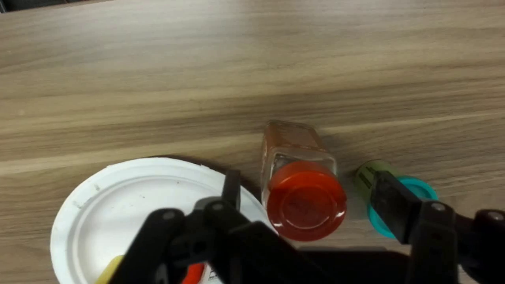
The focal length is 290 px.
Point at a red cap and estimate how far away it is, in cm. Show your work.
Pixel: (305, 203)
Edges: (268, 196), (346, 205)
Span in the image = √((346 - 268)² + (205 - 196)²) = 79 px
Physical span ≈ 4.2 cm
Depth = focal length · physical span / span in the image = 290 · 4.2 / 79 = 15.4 cm
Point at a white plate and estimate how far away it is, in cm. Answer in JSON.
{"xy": [141, 185], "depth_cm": 26.3}
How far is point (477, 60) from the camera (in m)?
0.23
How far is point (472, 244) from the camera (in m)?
0.11
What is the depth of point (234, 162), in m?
0.26
